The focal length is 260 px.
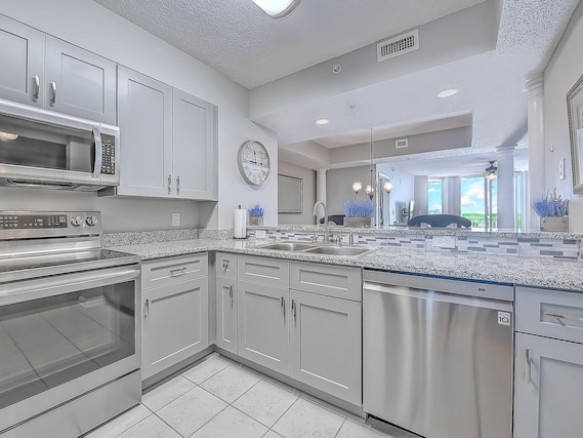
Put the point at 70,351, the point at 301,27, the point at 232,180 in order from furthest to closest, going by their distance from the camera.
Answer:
the point at 232,180, the point at 301,27, the point at 70,351

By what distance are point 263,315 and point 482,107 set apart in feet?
9.47

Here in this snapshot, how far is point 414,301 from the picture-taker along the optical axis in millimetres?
1357

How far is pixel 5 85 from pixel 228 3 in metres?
1.42

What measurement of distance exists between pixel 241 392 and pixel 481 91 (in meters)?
3.10

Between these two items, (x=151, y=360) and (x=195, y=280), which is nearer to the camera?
(x=151, y=360)

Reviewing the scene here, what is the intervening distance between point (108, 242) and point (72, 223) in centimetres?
30

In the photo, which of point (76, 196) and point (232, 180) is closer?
point (76, 196)

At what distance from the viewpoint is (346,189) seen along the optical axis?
546 cm

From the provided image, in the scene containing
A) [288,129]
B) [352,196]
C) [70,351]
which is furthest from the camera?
[352,196]

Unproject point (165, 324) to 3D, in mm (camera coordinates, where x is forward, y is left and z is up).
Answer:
(1817, 894, -744)

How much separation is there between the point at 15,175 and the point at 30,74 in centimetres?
59

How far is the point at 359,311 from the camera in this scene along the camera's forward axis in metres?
1.52

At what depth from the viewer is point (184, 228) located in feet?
8.63

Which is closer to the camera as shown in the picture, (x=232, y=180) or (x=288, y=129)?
(x=232, y=180)

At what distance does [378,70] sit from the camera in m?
2.19

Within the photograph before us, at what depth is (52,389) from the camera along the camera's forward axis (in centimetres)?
125

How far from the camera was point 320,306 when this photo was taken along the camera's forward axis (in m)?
1.65

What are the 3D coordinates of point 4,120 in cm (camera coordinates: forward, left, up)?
(129, 148, 51)

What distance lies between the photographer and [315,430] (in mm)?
1470

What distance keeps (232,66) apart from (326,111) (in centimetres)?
104

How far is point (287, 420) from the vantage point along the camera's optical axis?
1.53m

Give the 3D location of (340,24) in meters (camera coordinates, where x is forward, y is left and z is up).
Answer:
(2.00, -0.36, 1.46)
